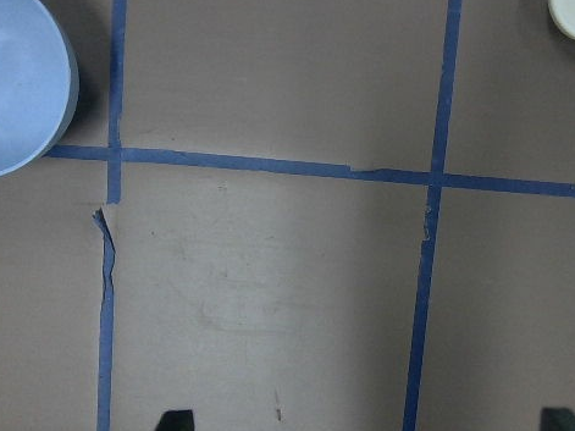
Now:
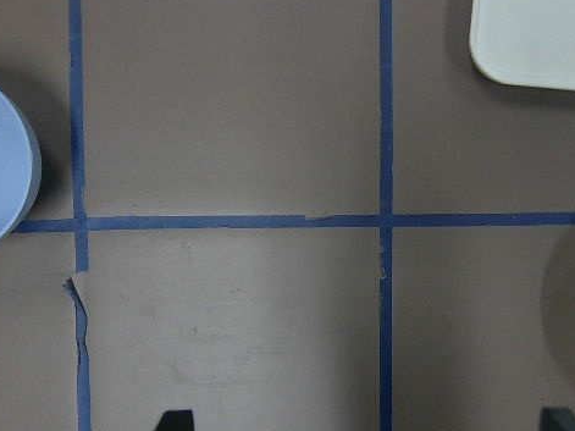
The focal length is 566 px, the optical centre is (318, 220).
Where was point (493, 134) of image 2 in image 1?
[562, 97]
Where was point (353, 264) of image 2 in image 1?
[396, 222]
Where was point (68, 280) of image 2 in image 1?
[98, 211]
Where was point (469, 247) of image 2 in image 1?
[521, 215]
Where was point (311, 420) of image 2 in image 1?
[336, 378]
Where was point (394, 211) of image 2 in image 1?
[446, 170]
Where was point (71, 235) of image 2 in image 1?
[104, 164]
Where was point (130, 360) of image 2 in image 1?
[156, 299]
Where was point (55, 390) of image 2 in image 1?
[78, 321]
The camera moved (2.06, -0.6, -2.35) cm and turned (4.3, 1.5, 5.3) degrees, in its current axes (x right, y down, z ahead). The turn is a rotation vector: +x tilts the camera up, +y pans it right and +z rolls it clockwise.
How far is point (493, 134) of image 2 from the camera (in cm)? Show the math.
Same point in image 1: (562, 97)
Lens distortion: small
With the camera's turn undone = (562, 97) rotated by (-4.3, -1.5, -5.3) degrees = (531, 121)
Parallax in x = 531 − 493 = 38 px
Pixels from centre = 531 − 318 = 213 px
Depth = (focal length × move right − pixels from centre × move ahead) / parallax = (566 × 2.06 − 213 × (-2.35)) / 38 = (1165.96 − (-500.55)) / 38 = 1666.51 / 38 = 43.9 cm
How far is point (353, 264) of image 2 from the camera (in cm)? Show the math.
Same point in image 1: (396, 222)
Lens distortion: small
With the camera's turn undone = (396, 222) rotated by (-4.3, -1.5, -5.3) degrees = (383, 258)
Parallax in x = 383 − 353 = 30 px
Pixels from centre = 383 − 318 = 65 px
Depth = (focal length × move right − pixels from centre × move ahead) / parallax = (566 × 2.06 − 65 × (-2.35)) / 30 = (1165.96 − (-152.75)) / 30 = 1318.71 / 30 = 44.0 cm
